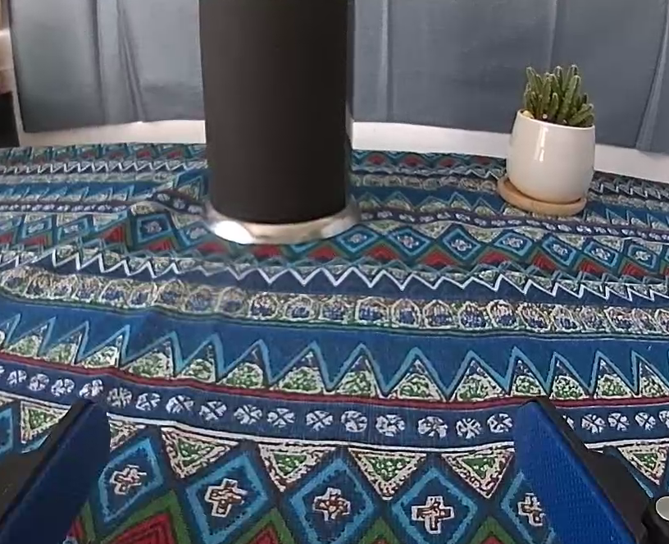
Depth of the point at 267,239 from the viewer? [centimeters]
33.4 centimeters, roughly.

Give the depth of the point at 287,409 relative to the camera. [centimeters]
About 20.2 centimeters from the camera.

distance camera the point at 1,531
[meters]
Around 0.059 meters.

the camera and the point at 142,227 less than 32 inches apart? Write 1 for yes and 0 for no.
1

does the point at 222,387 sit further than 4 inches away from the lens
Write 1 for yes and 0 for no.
1

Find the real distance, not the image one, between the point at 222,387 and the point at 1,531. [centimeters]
15.3 centimeters or so.

